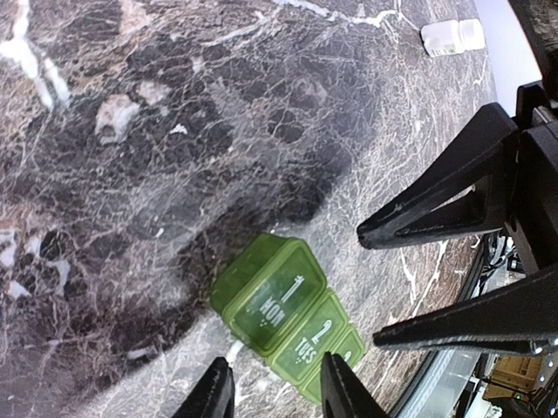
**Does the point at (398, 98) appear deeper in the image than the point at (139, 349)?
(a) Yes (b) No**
(a) Yes

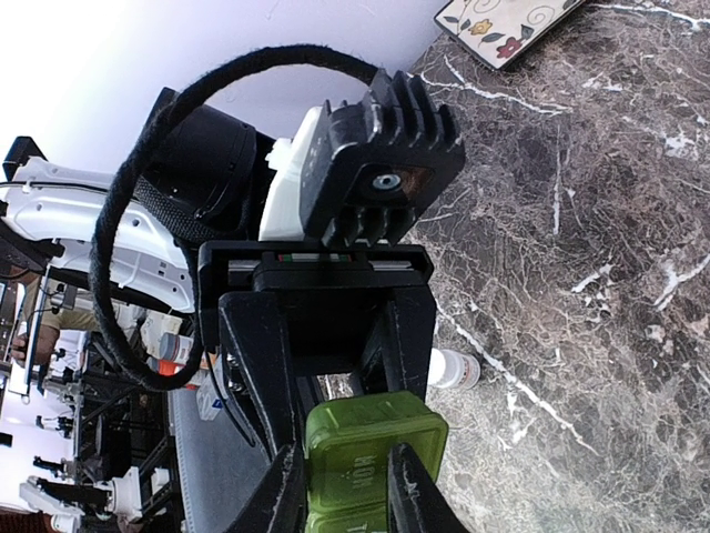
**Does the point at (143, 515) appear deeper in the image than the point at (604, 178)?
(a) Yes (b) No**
(a) Yes

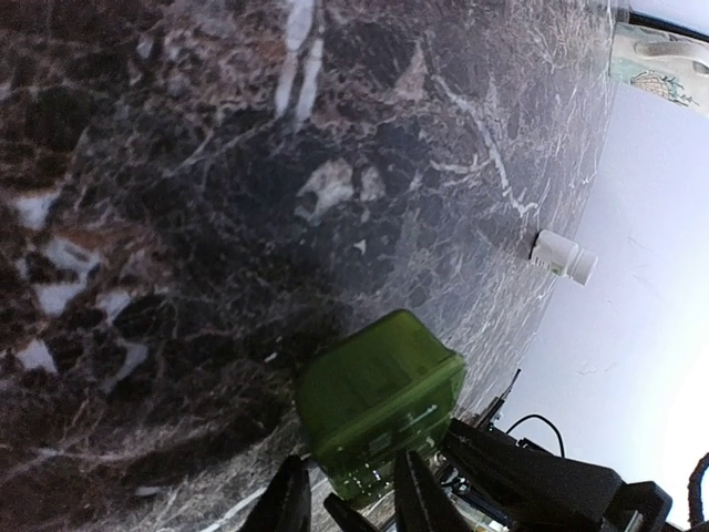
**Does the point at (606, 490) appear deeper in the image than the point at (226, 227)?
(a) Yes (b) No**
(a) Yes

